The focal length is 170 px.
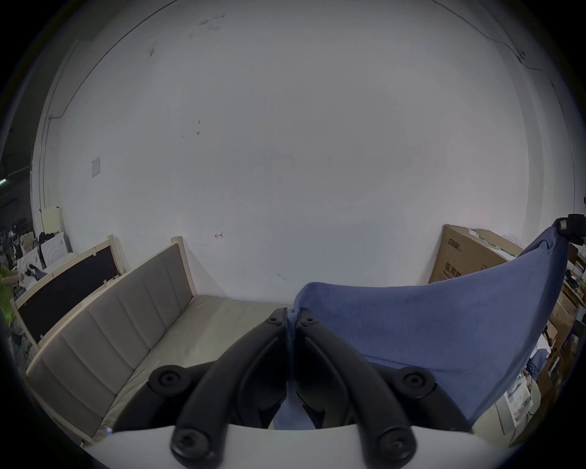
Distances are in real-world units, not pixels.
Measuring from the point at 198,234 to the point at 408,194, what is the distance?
1125 millimetres

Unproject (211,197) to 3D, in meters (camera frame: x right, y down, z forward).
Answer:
(-0.414, -0.190, 0.805)

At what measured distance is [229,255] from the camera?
898 millimetres

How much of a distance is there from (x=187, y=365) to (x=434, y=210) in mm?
1393

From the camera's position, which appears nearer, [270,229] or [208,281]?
[270,229]

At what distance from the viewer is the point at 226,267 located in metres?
0.92

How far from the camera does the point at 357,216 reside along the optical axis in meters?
0.78

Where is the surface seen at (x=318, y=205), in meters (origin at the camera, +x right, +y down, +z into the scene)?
(0.116, -0.138, 0.779)

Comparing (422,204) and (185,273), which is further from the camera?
(185,273)

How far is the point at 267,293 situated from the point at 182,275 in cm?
52.2

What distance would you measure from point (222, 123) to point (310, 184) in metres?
0.53

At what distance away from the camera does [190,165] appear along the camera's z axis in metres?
0.76

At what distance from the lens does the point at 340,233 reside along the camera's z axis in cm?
81.3

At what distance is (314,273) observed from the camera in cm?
88.9

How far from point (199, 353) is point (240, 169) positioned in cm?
86.1

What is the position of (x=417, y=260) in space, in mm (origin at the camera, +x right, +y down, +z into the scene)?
(712, 145, 823)

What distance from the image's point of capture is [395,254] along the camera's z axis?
2.699 ft

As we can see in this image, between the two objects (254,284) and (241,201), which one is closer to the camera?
(241,201)

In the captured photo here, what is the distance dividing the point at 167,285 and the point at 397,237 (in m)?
1.22

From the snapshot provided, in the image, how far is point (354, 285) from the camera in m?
0.90

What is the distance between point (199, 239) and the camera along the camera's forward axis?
0.88 m
